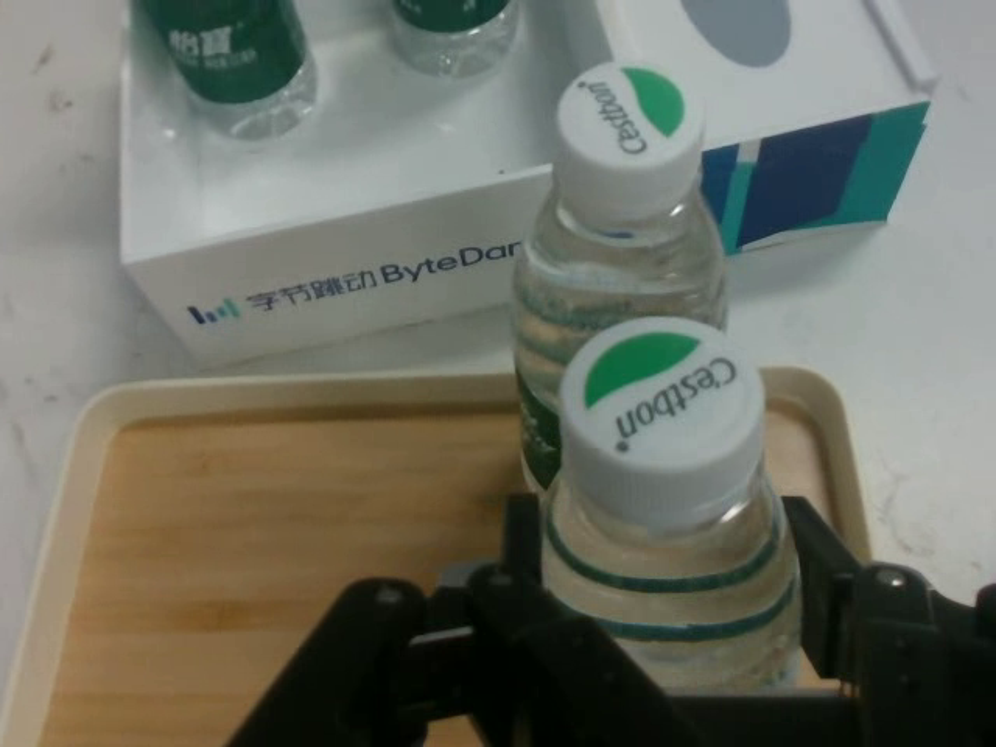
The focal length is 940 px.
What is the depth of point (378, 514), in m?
0.36
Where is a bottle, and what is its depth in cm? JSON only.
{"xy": [624, 248], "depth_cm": 21.2}
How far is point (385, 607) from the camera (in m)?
0.13
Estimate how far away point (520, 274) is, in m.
0.24
